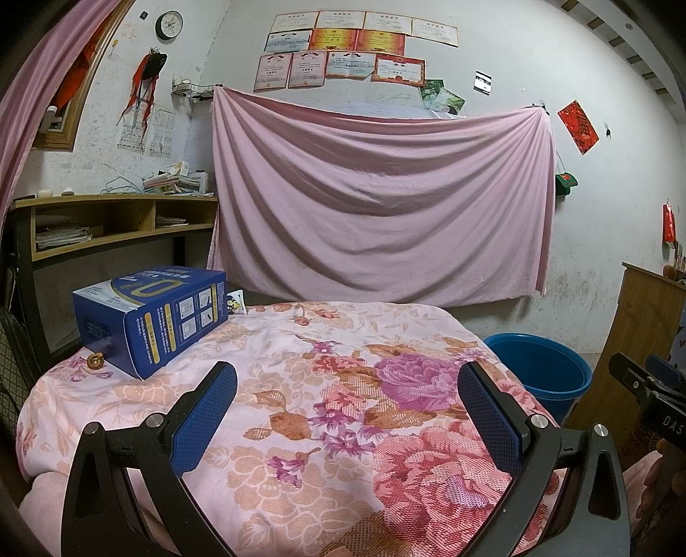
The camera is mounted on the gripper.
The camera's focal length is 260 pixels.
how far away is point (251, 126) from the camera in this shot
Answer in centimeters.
107.8 centimeters
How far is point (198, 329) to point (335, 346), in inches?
6.9 inches
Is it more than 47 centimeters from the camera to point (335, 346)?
No
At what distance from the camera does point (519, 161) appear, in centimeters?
103.7 centimeters
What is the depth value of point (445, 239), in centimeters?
118.3 centimeters
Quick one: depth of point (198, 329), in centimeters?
28.8 centimeters
